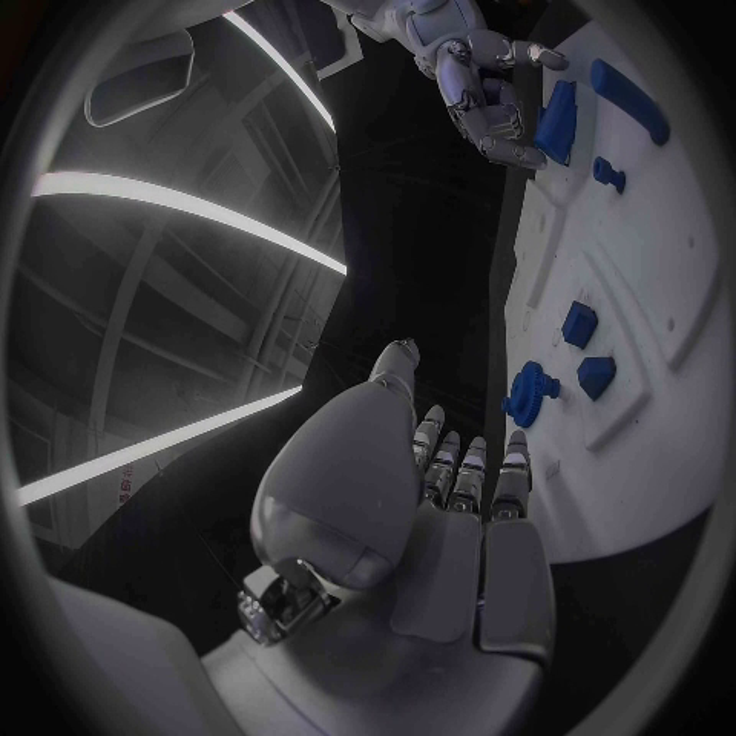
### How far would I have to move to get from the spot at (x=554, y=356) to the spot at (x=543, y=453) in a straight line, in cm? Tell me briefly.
The straight-line distance between the spot at (x=554, y=356) and the spot at (x=543, y=453) is 6.5 cm.

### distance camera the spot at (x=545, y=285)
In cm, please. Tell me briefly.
The z-distance from the camera to the spot at (x=545, y=285) is 16.9 cm.

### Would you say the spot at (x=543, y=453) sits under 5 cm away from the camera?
No

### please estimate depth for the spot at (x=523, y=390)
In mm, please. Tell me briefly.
The spot at (x=523, y=390) is at a depth of 162 mm.

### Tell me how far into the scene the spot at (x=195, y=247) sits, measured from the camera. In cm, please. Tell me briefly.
The spot at (x=195, y=247) is at a depth of 148.0 cm.

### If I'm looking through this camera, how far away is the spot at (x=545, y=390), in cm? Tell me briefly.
In this image, the depth of the spot at (x=545, y=390) is roughly 11.2 cm.

